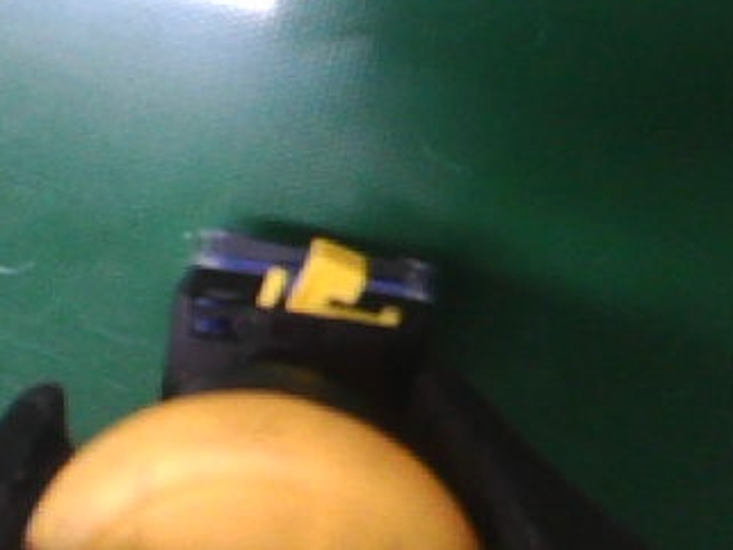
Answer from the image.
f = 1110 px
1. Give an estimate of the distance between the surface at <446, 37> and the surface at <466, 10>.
Close to 0.4 cm.
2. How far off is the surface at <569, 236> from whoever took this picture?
It's 15.5 cm away.
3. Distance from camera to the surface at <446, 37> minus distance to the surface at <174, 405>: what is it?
5.7 cm behind.
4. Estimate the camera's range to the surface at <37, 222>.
That's 16.0 cm.
